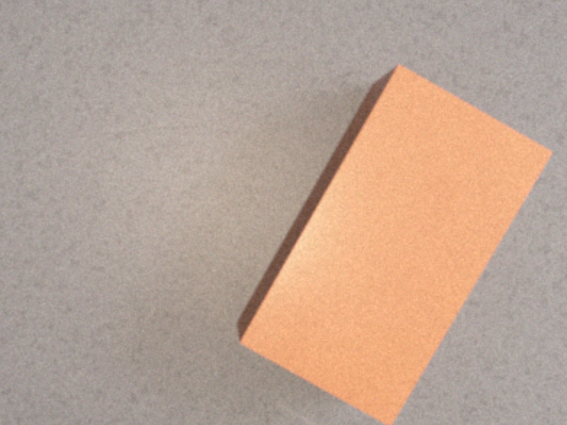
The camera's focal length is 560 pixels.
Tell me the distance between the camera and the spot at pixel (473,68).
10.6 cm
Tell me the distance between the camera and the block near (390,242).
9.0 cm
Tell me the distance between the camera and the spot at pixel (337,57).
10.3 cm
